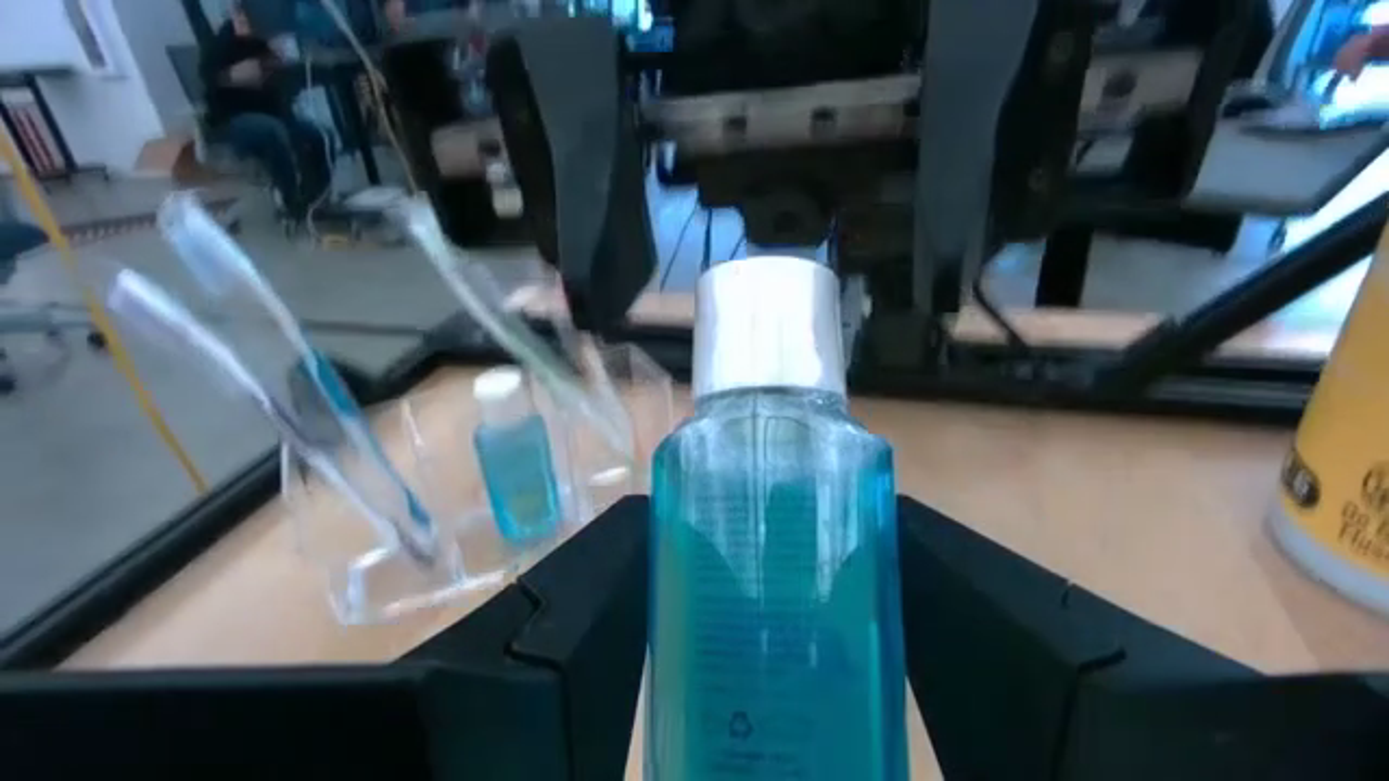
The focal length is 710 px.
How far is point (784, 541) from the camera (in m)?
0.087
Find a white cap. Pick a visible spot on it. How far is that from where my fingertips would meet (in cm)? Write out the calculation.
Where the fingertips would meet: pixel (765, 520), depth ≈ 11.0 cm
White cap: pixel (765, 326), depth ≈ 9.8 cm
Forward = object depth - fingertip depth = 9.8 - 11.0 = -1.2 cm
Right of the fingertips ≈ -0.1 cm
Down from the fingertips ≈ -2.9 cm
Distance = √(forward² + right² + down²) = √((-1.2)² + (-0.1)² + (-2.9)²) = 3.1 cm
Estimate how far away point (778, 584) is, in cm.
8.6
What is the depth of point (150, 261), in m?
3.701
